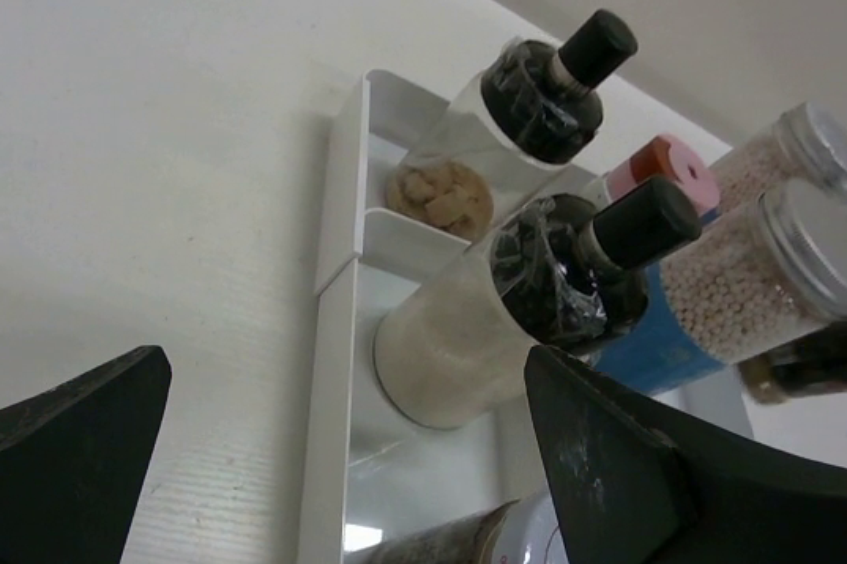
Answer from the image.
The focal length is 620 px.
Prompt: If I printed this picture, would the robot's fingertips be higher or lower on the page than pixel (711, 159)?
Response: Lower.

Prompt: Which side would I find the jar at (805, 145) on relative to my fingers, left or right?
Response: Right.

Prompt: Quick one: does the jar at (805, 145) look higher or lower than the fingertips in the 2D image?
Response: Higher.

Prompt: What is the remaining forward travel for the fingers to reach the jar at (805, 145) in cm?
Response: 17.0 cm.

